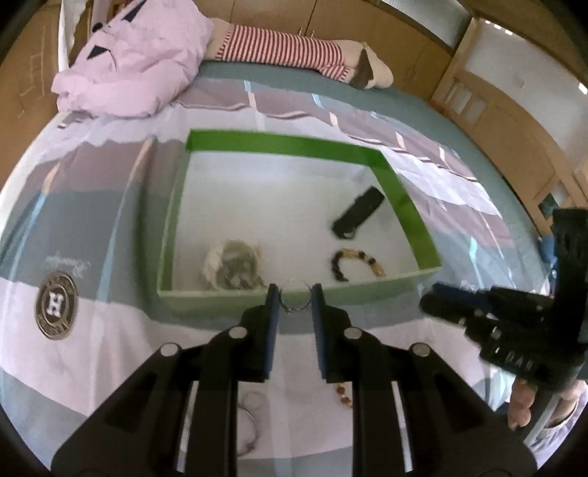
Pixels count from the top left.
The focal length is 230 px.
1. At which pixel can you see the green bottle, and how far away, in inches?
I don't see a green bottle.
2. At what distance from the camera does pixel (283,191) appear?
Roughly 12.2 inches from the viewpoint.
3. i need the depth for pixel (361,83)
Looks like 30.6 inches.
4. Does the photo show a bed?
Yes
